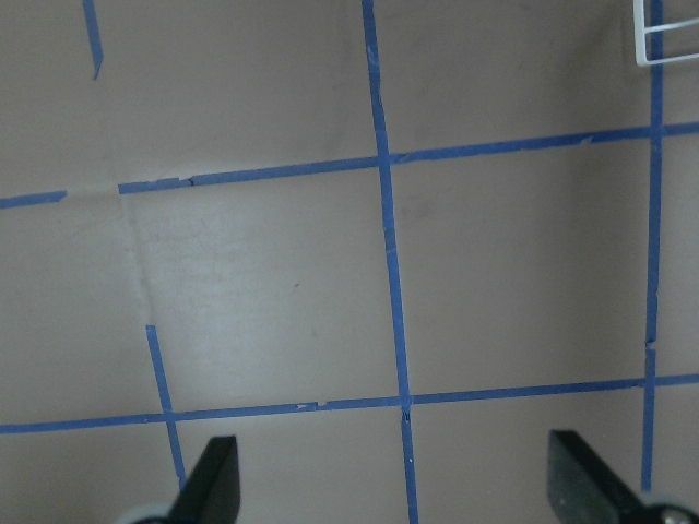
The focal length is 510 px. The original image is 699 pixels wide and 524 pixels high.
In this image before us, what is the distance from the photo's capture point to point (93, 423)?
540mm

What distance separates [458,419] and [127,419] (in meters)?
0.346

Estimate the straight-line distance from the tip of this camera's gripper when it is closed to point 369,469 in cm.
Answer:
40.7

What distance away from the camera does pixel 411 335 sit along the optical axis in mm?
498

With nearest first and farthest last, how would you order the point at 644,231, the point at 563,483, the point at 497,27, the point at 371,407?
the point at 563,483 → the point at 497,27 → the point at 644,231 → the point at 371,407

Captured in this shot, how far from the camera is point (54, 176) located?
0.481 m

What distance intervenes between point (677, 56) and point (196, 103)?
0.419 meters

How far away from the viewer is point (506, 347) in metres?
0.495

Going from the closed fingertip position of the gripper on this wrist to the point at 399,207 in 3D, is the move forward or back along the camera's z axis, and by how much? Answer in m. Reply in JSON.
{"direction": "forward", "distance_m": 0.310}

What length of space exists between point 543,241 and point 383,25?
24.0 cm

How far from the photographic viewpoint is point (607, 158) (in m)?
0.449

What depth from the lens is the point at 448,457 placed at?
52.5cm

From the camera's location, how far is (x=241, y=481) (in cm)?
54.6

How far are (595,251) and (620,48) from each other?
0.578 ft

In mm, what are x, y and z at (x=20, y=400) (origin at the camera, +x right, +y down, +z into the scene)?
(-354, 147, 539)

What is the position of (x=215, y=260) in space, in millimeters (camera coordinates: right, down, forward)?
(-132, -2, 492)

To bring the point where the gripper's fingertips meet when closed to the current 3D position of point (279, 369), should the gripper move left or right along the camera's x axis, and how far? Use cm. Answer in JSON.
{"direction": "left", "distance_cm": 8.5}

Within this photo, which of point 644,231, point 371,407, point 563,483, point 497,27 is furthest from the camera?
point 371,407

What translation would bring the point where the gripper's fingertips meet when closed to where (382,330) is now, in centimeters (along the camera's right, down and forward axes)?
(1.9, 0.9, 33.8)

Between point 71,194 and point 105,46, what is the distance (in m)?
0.141

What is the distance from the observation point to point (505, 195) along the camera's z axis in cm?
46.2

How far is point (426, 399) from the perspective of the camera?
51.2 cm

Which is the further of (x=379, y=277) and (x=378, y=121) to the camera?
(x=379, y=277)

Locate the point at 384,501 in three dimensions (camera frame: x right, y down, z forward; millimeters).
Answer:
(35, 256, 541)

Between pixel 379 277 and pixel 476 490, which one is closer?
pixel 379 277

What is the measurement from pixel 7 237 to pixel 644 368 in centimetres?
63.7

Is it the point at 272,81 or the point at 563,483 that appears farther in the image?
the point at 272,81
